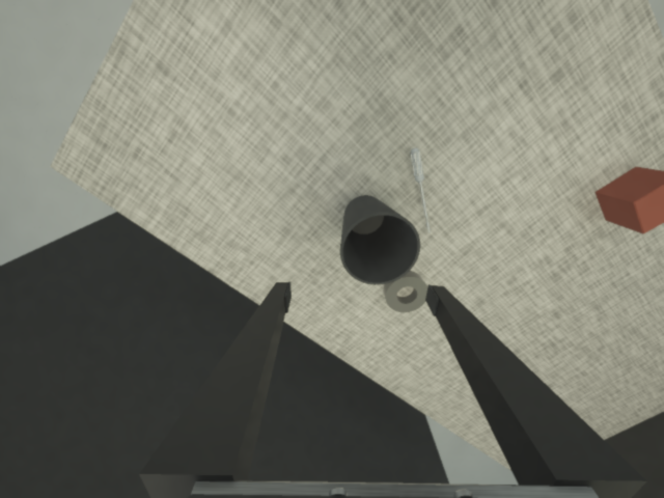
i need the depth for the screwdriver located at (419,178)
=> 356 millimetres.
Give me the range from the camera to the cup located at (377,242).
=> 369 millimetres.
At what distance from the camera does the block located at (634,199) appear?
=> 337 millimetres.
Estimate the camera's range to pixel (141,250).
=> 632 millimetres.
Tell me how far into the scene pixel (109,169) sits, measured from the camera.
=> 347 millimetres.
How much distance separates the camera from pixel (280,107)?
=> 325 millimetres.
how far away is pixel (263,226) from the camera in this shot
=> 388 millimetres.
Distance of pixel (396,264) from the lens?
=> 315 millimetres.
